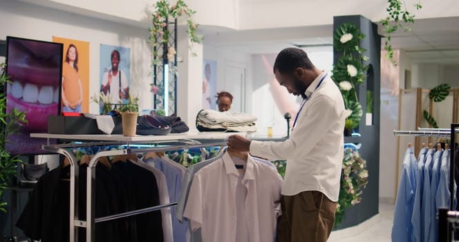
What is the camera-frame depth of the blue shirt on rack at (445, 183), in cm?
348.0
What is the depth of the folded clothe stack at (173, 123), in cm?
352.3
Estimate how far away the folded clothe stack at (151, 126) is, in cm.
320.9
